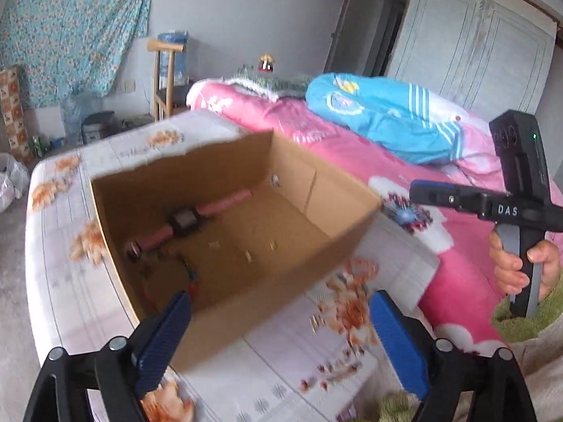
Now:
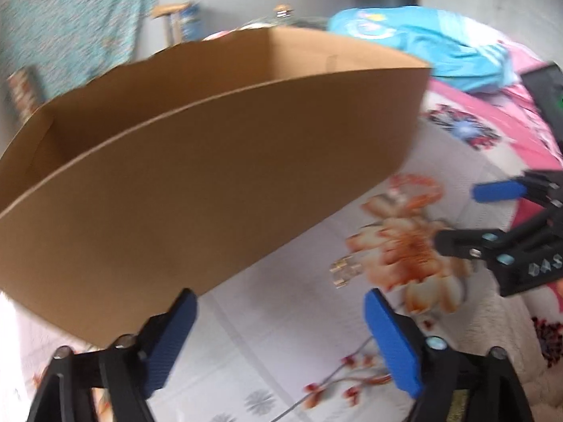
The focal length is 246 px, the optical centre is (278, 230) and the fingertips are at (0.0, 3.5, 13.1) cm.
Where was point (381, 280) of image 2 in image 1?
[336, 327]
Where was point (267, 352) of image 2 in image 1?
[280, 366]
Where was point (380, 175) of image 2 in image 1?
[339, 264]
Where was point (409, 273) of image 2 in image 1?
[350, 324]
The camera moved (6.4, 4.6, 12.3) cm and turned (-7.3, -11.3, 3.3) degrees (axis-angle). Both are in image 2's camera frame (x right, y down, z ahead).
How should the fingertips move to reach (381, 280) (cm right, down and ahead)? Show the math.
In image 1: (336, 327)
Lens distortion: too large to triangulate
Estimated depth ≈ 15.1 cm
Right of the camera ≈ 6.8 cm
Down from the camera ≈ 3.3 cm
From the fingertips = (right, down, depth) - fingertips = (6.8, 3.3, 15.1) - (0.0, 3.5, 13.1) = (6.8, -0.2, 2.0) cm
Would the fingertips close on that exact spot? no
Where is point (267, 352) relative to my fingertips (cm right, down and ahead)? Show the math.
In image 1: (280, 366)
Lens distortion: significant, but it mostly cancels in the depth
Without the rotation = (280, 366) rotated by (7.3, 11.3, -3.3) degrees = (334, 328)
Disparity in x = 334 - 267 = 67 px
Pixels from centre = 334 - 278 = 56 px
Depth = (focal length × move right - pixels from centre × move ahead) / disparity = (246 × 6.4 - 56 × 12.3) / 67 = (1574.4 - 688.8) / 67 = 885.6 / 67 = 13.2 cm
Right of the camera ≈ -0.6 cm
Down from the camera ≈ 7.3 cm
From the fingertips = (right, down, depth) - fingertips = (-0.6, 7.3, 13.2) - (0.0, 3.5, 13.1) = (-0.6, 3.8, 0.1) cm
Would the fingertips close on that exact spot? no
